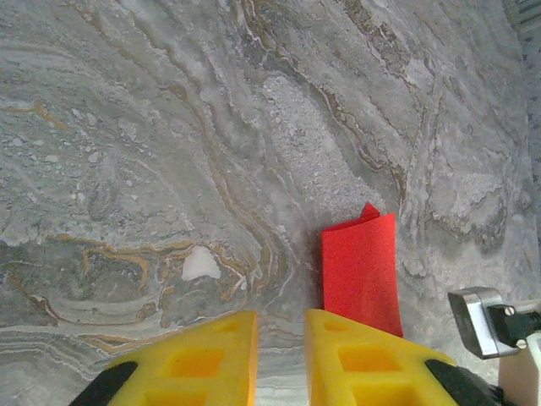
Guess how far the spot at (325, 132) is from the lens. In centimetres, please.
23.9 cm
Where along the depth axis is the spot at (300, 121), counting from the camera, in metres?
0.225 m
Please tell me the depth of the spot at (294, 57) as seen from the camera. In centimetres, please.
22.7 cm
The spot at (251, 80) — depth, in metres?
0.203 m
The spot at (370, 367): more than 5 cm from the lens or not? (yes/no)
yes
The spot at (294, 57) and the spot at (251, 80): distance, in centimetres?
4.5 cm
